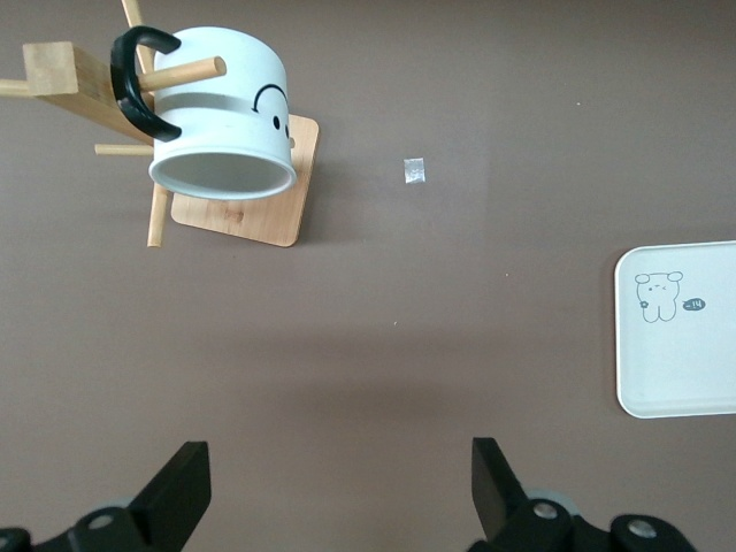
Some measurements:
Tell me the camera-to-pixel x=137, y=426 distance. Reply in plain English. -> Looks like 59.1 cm.
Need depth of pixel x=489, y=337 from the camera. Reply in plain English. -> The depth is 57.0 cm.
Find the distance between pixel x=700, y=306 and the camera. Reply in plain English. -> Maybe 55.8 cm.
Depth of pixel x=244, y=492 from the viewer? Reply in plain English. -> Looks like 59.4 cm.
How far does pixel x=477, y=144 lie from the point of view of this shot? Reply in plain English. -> Somewhere near 55.3 cm.
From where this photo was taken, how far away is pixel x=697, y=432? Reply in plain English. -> Looks like 57.3 cm.
